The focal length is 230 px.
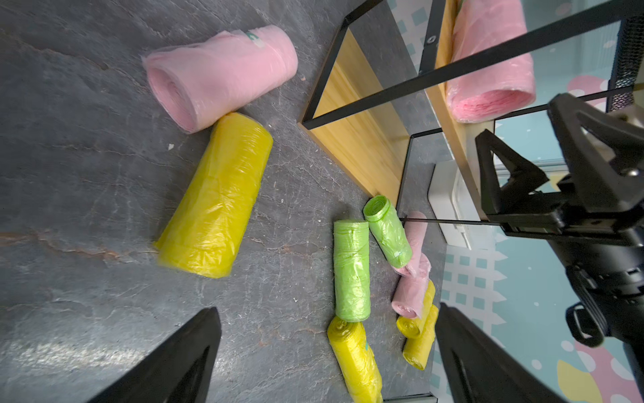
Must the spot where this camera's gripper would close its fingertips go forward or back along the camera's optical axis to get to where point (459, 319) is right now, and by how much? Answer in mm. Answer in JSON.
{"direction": "back", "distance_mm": 17}

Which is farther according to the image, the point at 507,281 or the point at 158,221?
the point at 507,281

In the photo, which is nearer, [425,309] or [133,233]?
[133,233]

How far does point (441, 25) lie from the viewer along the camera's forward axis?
0.194 meters

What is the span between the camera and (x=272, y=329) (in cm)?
26.5

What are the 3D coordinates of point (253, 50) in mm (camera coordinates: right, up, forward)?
(-67, 126, 208)

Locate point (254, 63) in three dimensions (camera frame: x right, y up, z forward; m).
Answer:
(-0.065, 0.115, 0.208)

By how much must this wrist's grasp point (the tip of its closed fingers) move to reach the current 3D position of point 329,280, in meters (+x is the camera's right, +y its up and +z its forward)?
(0.008, -0.069, 0.244)

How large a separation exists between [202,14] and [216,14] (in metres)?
0.016

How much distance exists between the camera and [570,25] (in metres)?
0.133

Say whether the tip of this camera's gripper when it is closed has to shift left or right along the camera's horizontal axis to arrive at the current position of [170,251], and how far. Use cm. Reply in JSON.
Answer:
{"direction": "left", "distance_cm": 11.4}

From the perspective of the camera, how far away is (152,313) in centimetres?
18.5

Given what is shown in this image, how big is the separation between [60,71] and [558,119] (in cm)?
34.8

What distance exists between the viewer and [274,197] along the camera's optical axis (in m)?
0.273

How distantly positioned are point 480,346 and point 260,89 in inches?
9.16

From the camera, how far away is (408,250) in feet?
1.424

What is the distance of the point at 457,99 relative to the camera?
208mm

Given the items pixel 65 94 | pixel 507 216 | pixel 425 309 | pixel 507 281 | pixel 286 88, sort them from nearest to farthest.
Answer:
pixel 65 94 → pixel 507 216 → pixel 286 88 → pixel 425 309 → pixel 507 281

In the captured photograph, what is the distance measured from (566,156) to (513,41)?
0.276ft

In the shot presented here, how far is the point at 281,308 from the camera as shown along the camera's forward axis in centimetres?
27.5

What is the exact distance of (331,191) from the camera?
34.8 cm

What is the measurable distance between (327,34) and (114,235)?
361mm

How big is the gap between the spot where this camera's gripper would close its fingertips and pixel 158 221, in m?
0.172

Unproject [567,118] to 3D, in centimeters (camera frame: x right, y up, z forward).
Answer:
(17.2, 5.1, 15.8)

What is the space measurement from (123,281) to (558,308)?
0.899 m

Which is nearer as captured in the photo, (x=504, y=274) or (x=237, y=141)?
(x=237, y=141)

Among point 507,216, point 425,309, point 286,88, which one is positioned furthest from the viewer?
point 425,309
